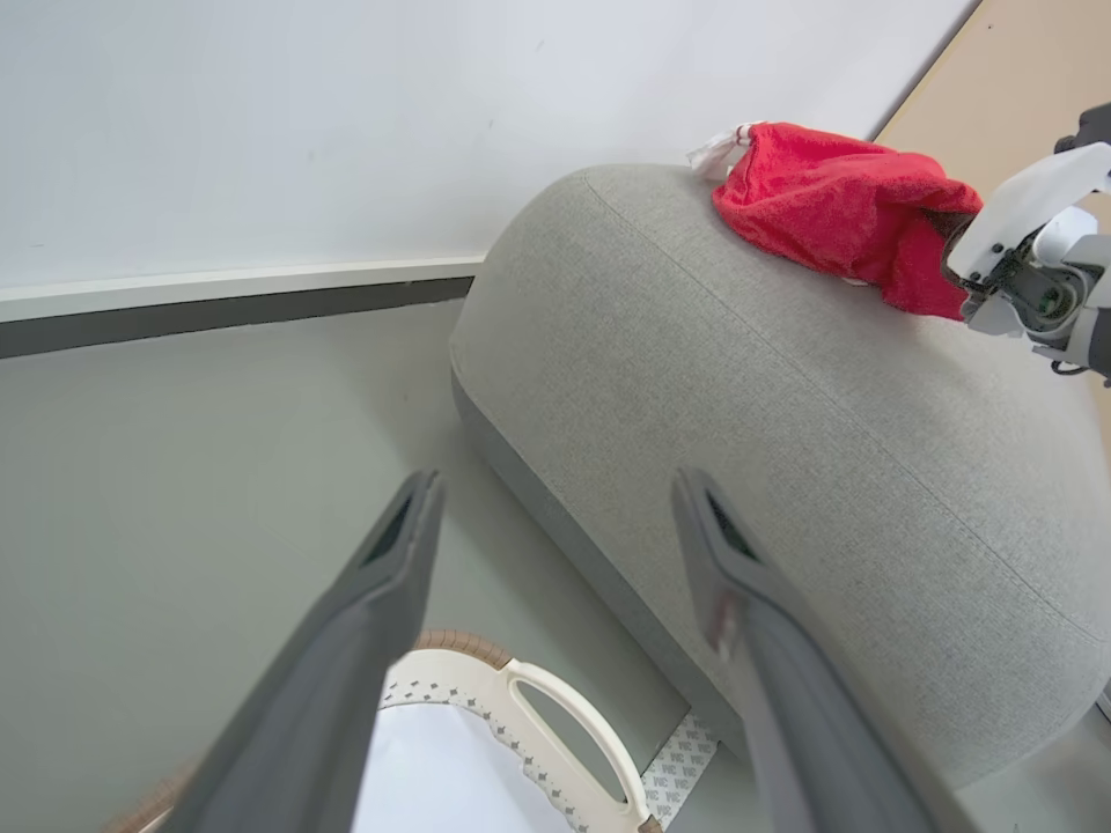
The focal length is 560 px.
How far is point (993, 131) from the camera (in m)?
1.35
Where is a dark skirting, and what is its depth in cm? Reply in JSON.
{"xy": [129, 318], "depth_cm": 52.6}
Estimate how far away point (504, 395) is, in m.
0.51
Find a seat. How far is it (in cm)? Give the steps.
Pixel: (788, 407)
Endpoints: (455, 327), (1109, 668)
Size in pixels = sqrt((1109 - 455)^2 + (668 - 327)^2) = 738 px
Actual size ≈ 54.3 cm
Depth = focal length * actual size / size in pixels = 560 * 54.3 / 738 = 41.2 cm
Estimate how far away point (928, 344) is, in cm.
42.4
